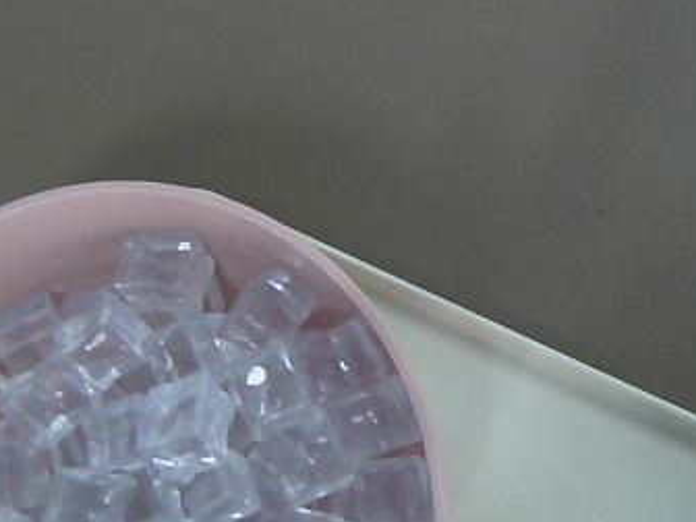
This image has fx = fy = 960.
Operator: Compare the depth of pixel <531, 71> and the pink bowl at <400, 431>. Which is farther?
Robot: Pixel <531, 71>.
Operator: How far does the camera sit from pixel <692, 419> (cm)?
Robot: Around 33.1 cm.
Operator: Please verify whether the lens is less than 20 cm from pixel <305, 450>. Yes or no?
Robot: No.
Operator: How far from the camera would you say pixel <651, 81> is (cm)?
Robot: Around 36.0 cm.
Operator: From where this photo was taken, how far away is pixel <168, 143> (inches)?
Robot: Around 16.0 in.
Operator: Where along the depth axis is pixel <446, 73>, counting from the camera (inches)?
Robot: Around 15.0 in.
